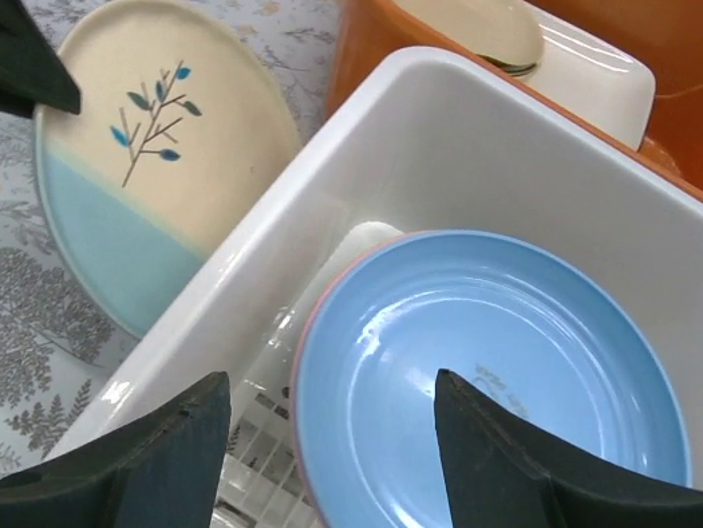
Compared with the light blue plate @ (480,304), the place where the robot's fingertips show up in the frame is lower.
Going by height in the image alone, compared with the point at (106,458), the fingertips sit higher.
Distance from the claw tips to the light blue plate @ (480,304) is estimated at 6.5 in.
